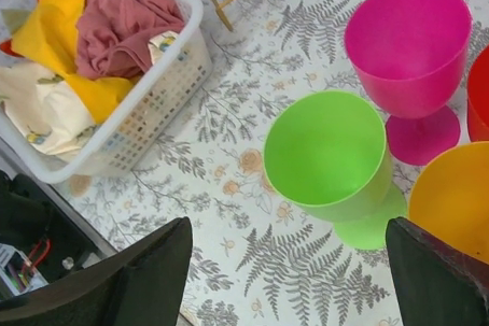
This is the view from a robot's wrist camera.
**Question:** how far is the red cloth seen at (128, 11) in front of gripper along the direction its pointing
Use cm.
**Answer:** 37.2 cm

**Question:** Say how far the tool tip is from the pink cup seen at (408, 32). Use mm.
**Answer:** 246 mm

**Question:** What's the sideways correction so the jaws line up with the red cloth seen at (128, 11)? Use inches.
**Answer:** left 7.4 in

